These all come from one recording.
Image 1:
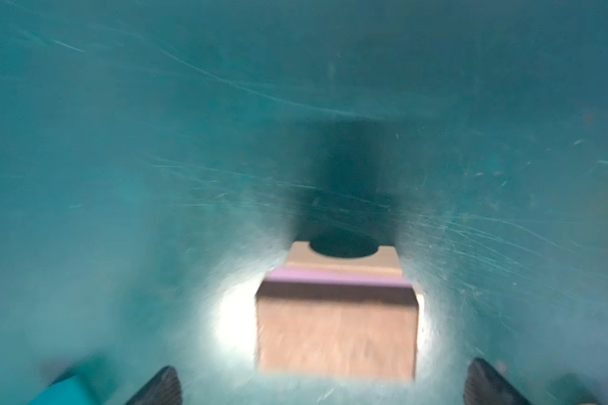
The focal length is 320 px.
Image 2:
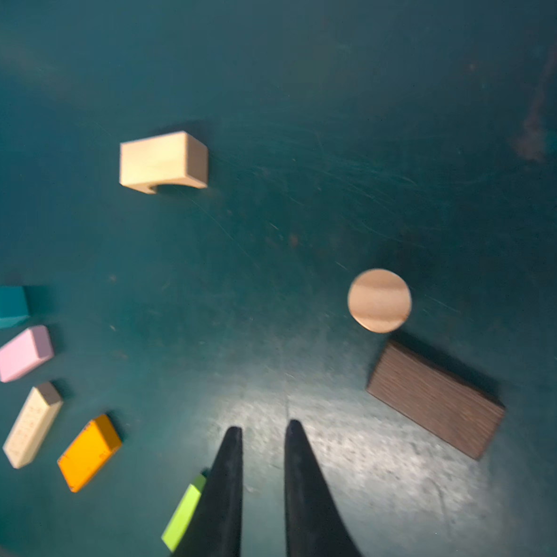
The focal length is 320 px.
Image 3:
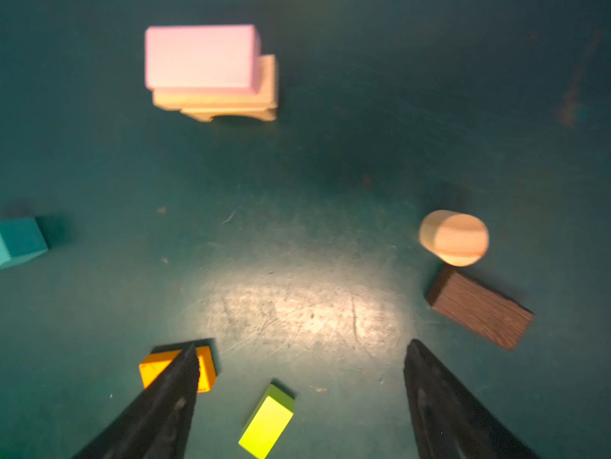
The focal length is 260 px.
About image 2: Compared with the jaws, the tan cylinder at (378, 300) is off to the right.
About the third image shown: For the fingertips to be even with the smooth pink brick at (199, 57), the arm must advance 4 inches.
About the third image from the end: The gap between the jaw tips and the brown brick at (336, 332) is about 1 inch.
